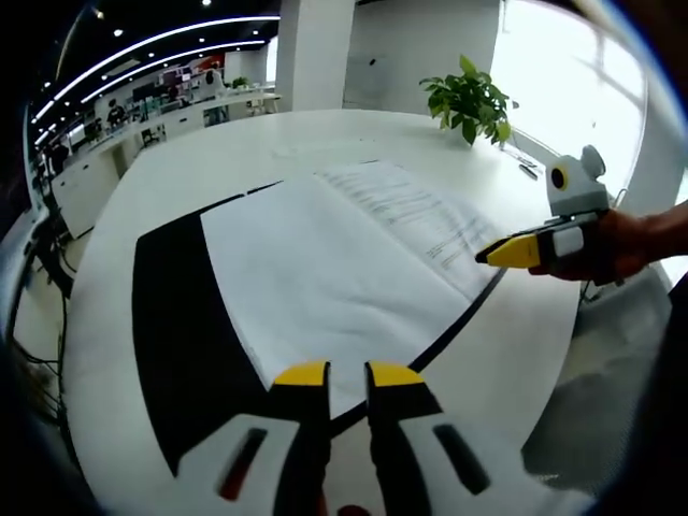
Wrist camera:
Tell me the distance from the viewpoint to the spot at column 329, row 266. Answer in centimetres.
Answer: It's roughly 21.8 cm from the lens.
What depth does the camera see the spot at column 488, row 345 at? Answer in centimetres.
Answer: It's about 17.1 cm away.
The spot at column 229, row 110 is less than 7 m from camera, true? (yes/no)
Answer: yes
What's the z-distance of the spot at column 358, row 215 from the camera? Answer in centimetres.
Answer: Its depth is about 27.7 cm.
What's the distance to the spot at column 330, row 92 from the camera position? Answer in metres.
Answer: Approximately 2.388 m.
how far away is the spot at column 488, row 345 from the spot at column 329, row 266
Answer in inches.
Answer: About 6.8 in.
